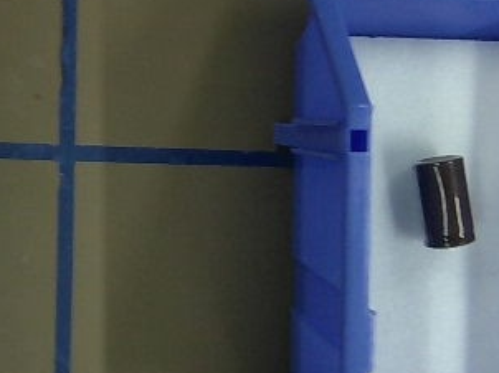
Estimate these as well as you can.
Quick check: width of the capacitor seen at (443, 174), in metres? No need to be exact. ~0.03 metres.
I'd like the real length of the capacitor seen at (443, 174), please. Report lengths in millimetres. ~55 millimetres.
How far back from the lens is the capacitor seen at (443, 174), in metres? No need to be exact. ~0.45 metres.
